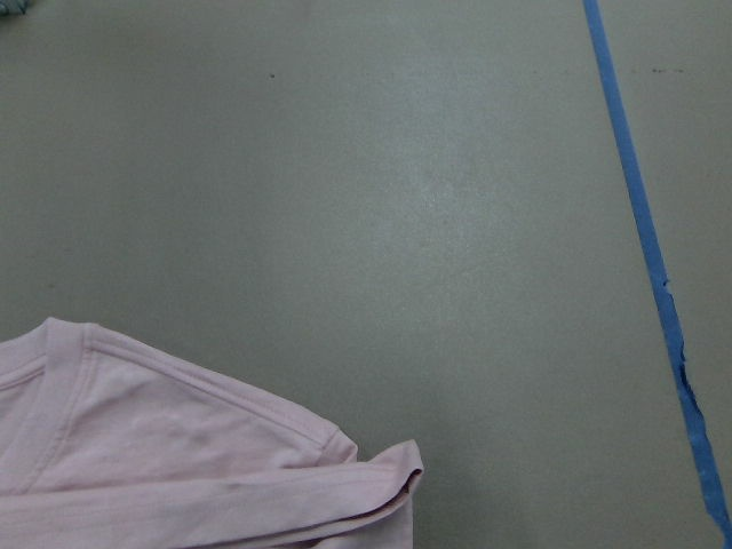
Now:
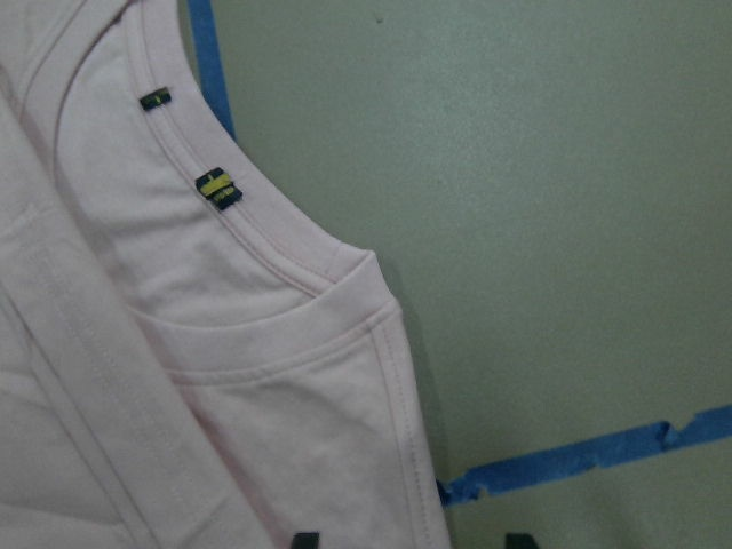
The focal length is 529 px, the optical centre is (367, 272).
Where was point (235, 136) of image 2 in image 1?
out of view
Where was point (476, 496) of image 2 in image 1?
out of view
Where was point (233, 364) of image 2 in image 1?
out of view
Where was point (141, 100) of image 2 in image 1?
out of view
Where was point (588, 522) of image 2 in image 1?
out of view
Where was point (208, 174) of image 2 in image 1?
out of view
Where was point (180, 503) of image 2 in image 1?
out of view
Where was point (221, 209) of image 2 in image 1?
out of view
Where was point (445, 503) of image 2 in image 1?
out of view
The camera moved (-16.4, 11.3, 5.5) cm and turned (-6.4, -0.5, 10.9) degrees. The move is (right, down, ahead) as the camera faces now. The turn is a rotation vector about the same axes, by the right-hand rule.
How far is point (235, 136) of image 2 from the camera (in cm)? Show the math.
Same point in image 1: out of view, so can't triangulate
Estimated depth ≈ 21.2 cm
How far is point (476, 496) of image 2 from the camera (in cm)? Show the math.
Same point in image 1: out of view, so can't triangulate
Estimated depth ≈ 17.3 cm
